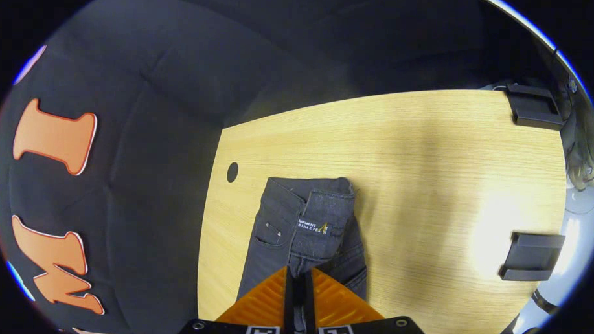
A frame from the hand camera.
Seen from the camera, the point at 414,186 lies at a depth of 22.6 centimetres.
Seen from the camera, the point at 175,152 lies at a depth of 52.2 centimetres.
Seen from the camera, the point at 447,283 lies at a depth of 15.2 centimetres.
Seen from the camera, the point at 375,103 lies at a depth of 30.2 centimetres.
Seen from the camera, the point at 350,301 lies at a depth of 8.8 centimetres.
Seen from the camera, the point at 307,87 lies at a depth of 72.5 centimetres.
